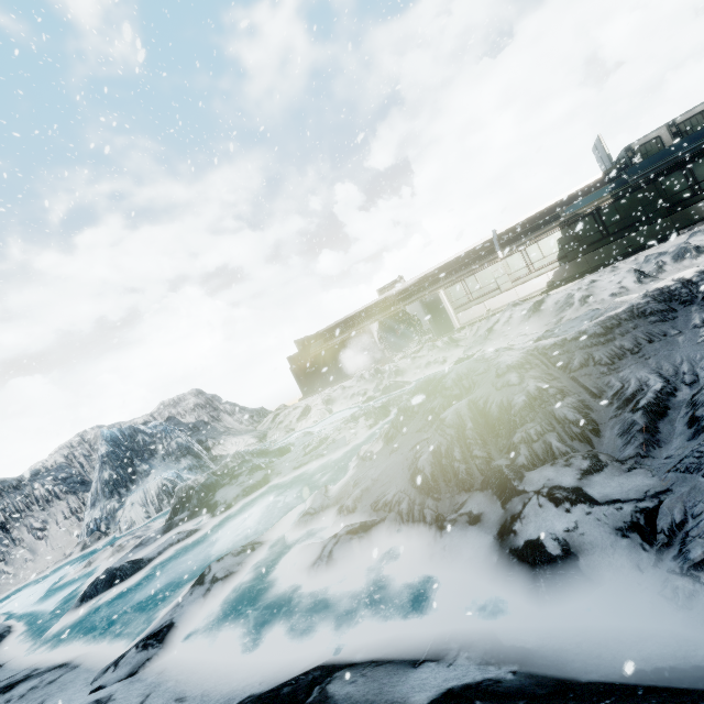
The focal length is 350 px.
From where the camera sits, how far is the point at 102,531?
16.5 metres

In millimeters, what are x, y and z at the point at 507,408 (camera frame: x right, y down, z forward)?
(2472, 900, 5590)

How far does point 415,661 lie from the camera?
3.20 metres

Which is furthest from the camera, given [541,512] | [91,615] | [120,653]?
[91,615]

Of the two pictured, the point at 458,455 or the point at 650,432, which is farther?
the point at 458,455

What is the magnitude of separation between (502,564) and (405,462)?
3089mm

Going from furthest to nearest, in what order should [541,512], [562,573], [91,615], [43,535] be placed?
[43,535] > [91,615] > [541,512] > [562,573]

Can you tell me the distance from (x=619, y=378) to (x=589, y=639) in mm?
3524

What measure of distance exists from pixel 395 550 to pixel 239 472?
9.74 m

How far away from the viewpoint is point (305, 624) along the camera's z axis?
4.80 m

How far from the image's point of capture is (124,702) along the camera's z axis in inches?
173

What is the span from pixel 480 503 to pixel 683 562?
215cm

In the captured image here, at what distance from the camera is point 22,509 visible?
1870cm

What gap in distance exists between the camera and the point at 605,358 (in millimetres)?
5480

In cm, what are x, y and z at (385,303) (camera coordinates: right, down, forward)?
(253, -370, 2659)

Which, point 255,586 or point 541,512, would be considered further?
point 255,586

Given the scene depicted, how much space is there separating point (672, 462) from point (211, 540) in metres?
10.6

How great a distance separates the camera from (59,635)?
8.28 m

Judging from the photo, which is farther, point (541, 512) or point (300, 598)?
point (300, 598)

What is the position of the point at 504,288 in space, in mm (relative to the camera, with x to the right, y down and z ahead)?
(8873, -3684, 20500)

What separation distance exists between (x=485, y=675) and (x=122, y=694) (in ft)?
15.9

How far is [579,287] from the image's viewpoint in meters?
14.9

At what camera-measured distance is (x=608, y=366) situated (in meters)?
5.34
